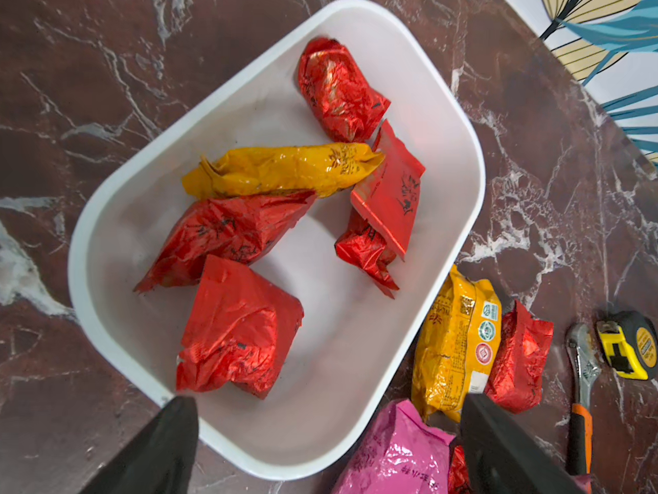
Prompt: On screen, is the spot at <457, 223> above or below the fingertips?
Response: above

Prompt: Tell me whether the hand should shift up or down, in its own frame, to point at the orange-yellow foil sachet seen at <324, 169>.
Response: up

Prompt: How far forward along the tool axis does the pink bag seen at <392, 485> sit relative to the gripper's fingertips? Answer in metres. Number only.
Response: 0.056

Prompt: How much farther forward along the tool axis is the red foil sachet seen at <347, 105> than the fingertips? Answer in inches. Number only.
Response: 7.7

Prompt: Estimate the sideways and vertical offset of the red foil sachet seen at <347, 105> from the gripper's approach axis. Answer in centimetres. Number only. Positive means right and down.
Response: [+1.5, -4.0]

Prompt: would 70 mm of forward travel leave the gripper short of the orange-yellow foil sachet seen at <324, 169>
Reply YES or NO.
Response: YES

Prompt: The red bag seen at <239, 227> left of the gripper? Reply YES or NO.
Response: YES

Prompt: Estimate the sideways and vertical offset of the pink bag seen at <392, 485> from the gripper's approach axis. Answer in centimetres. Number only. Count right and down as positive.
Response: [+3.9, +14.7]

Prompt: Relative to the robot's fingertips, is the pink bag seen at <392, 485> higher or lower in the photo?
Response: lower

